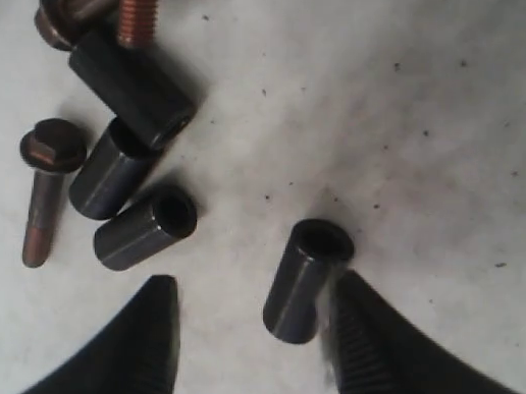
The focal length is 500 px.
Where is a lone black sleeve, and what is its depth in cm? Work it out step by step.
Position in the image: (302, 280)
Edge pixels: (285, 342), (330, 221)
Size in the image = √((330 - 285)² + (342 - 221)²) = 129 px
Real size ≈ 3.8 cm
Distance from the camera = focal length × real size / size in the image = 500 × 3.8 / 129 = 14.7 cm
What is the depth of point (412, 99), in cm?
11.9
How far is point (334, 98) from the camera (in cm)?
12.7
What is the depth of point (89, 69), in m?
0.137
